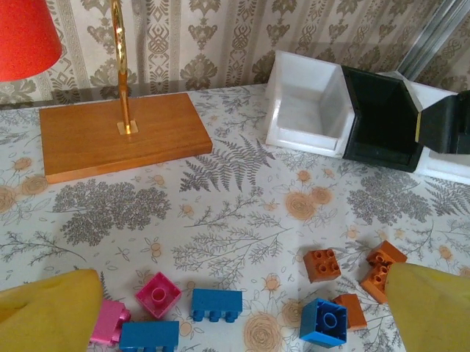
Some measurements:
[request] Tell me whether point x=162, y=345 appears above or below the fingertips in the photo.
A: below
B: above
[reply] A: below
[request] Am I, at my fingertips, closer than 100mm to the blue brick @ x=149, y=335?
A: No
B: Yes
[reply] A: No
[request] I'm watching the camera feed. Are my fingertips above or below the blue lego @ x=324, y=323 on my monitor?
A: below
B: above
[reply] B: above
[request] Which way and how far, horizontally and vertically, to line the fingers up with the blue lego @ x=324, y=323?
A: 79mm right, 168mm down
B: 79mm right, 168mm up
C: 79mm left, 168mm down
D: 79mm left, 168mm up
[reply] A: 79mm right, 168mm down
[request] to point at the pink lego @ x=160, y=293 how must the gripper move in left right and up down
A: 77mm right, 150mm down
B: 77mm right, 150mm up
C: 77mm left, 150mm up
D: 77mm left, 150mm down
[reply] D: 77mm left, 150mm down
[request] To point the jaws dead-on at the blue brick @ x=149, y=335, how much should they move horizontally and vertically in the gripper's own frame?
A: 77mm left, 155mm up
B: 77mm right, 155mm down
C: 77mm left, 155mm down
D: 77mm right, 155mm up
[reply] C: 77mm left, 155mm down
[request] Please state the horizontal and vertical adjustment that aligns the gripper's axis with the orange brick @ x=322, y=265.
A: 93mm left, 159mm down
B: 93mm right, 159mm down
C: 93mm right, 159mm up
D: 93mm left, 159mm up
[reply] B: 93mm right, 159mm down
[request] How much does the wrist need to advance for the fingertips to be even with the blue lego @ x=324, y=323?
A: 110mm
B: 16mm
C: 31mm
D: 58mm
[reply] A: 110mm
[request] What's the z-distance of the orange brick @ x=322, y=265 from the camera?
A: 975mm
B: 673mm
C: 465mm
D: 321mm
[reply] D: 321mm
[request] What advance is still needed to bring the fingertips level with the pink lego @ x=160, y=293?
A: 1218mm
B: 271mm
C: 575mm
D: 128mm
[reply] D: 128mm
